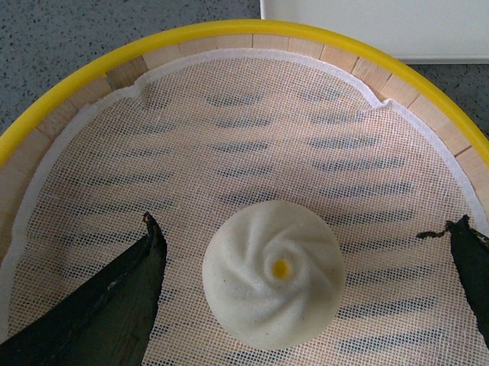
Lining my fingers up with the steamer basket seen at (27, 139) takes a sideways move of 11 centimetres to the left.
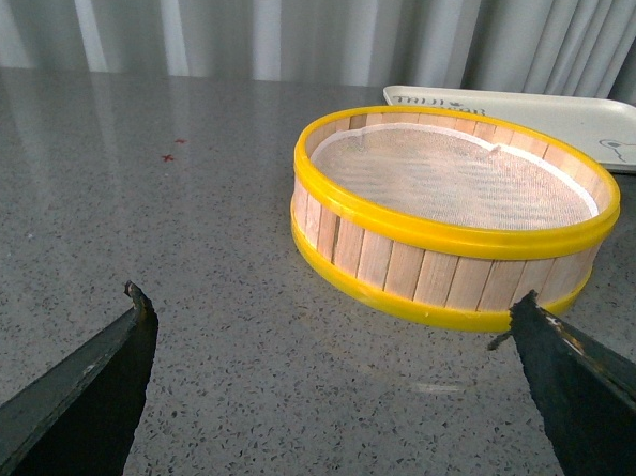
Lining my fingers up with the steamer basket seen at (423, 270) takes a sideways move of 6 centimetres to the right.
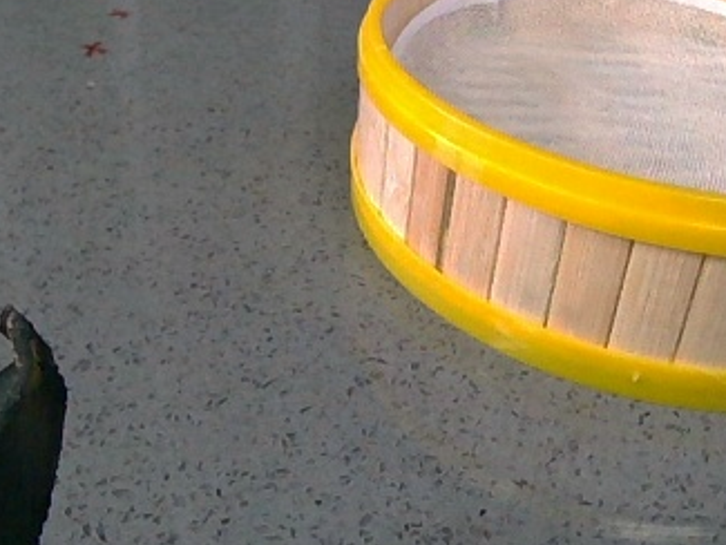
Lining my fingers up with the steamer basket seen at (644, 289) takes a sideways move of 7 centimetres to the right.
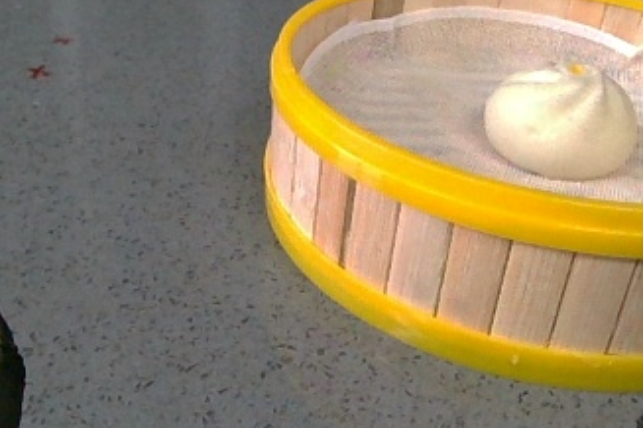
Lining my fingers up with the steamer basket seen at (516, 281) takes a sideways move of 6 centimetres to the right.
